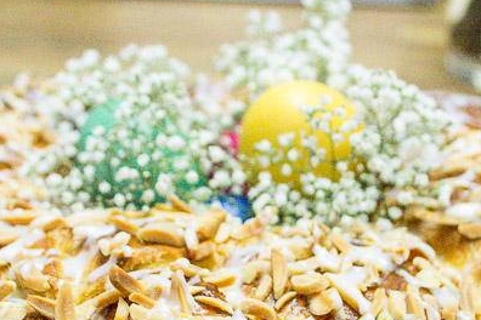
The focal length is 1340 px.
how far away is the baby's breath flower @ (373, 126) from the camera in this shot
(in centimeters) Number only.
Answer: 49.2
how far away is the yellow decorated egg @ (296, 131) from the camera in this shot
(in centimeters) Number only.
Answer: 48.3
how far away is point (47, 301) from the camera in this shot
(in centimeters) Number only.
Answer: 40.7
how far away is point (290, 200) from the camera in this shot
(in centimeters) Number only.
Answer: 48.1
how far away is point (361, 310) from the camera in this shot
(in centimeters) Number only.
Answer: 41.3
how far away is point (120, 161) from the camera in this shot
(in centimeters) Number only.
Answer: 48.4
